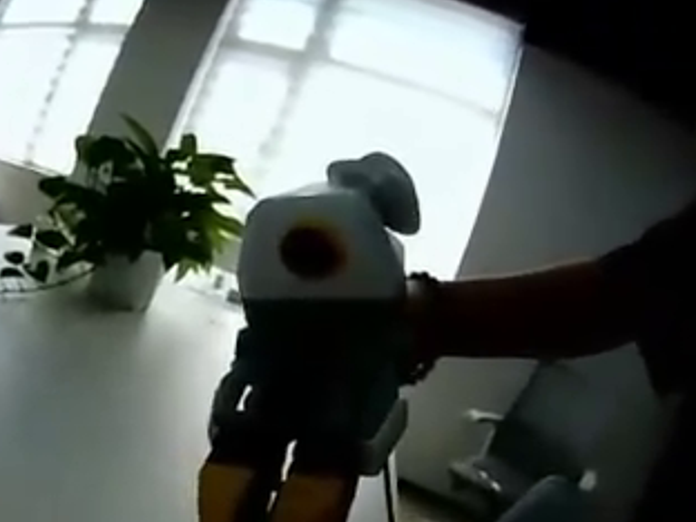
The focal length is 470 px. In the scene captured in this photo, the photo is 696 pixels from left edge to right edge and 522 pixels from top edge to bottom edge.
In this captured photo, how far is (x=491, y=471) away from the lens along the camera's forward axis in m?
1.71

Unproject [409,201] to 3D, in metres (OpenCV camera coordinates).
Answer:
(0.030, -0.028, 0.223)

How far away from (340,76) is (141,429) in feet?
8.52

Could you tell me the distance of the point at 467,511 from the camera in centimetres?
222.2

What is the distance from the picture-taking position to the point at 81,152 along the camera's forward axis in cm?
78.5

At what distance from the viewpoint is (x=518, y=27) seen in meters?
2.60

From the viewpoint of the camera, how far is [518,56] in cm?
256.1

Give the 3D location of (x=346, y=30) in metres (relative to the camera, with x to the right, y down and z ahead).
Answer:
(0.061, -1.433, 2.703)

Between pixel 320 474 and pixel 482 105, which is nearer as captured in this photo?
pixel 320 474

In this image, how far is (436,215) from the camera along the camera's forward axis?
257.8cm

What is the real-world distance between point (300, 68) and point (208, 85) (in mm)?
579

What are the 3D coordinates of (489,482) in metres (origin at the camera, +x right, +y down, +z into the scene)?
(0.568, 0.791, 1.579)

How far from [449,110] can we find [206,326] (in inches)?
84.44

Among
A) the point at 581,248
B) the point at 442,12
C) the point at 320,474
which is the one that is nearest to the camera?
the point at 320,474

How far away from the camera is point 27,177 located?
282.9cm

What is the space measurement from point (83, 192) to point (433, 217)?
207.8 centimetres

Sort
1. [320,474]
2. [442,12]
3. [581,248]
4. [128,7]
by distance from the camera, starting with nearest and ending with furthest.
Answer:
[320,474] < [581,248] < [442,12] < [128,7]

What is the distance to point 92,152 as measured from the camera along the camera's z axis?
2.539ft

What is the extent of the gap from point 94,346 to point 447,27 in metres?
2.79

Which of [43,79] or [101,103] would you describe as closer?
[101,103]

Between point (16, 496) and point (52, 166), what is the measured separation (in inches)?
130.24

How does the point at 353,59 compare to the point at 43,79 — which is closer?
the point at 353,59

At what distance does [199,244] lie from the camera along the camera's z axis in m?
0.86
